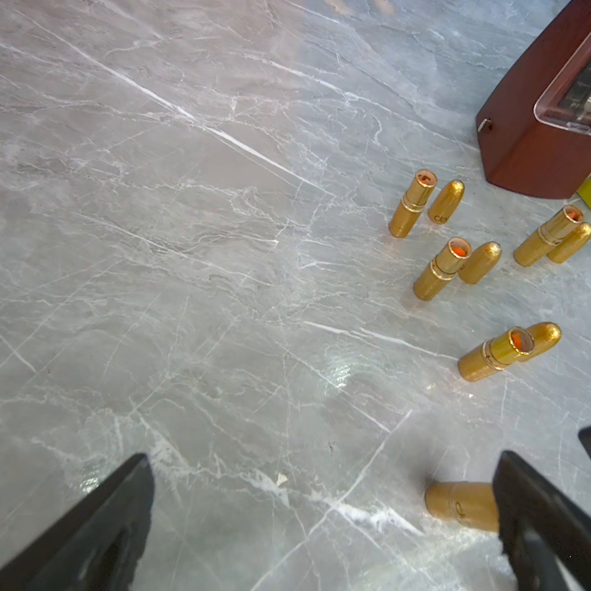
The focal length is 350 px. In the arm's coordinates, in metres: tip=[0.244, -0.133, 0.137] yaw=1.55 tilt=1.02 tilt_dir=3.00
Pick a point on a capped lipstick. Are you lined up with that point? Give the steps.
Capped lipstick: pixel (459, 499)
Spot straight below the gripper: (286, 485)
Error right in the picture ≈ 0.083 m
Error up in the picture ≈ -0.007 m
Picture right, in the arm's axes = (cos(yaw), sin(yaw)) = (cos(1.55), sin(1.55)) = (0.021, 1.000)
Picture up, in the arm's axes = (-sin(yaw), cos(yaw)) = (-1.000, 0.021)
Move = error right · picture right + error up · picture up = 0.083 · (0.021, 1.000) + (-0.007) · (-1.000, 0.021) = (0.009, 0.083) m
Goal = tip + move = (0.244, -0.133) + (0.009, 0.083) = (0.253, -0.050) m
Distance to move = √(0.009² + 0.083²) = 0.083 m
Lined up (within 0.02 m)? 0.083 ≥ 0.02, so no
